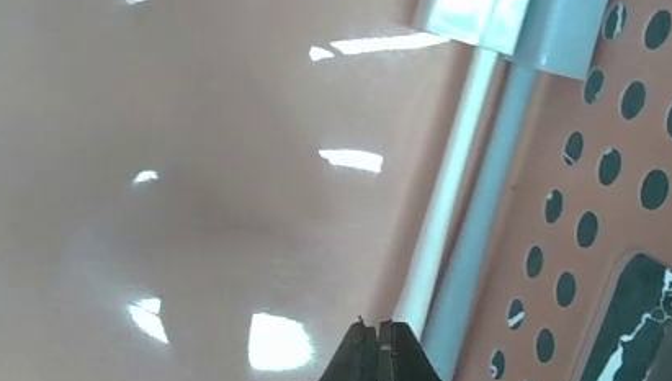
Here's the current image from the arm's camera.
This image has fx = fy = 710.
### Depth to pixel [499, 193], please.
182mm.

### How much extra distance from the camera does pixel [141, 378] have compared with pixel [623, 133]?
39mm.

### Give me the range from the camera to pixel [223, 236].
177mm.

